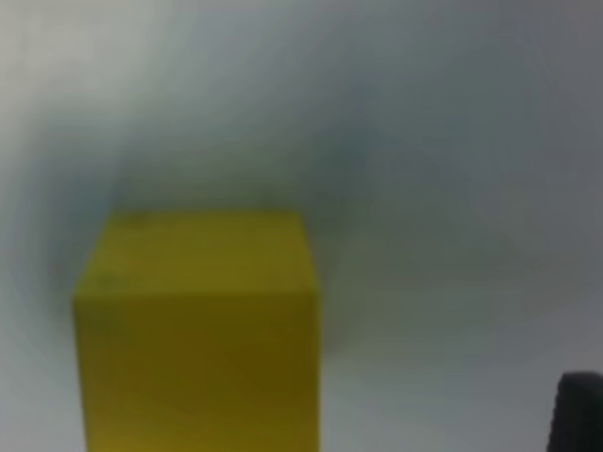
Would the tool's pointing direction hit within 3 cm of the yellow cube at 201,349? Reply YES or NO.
YES

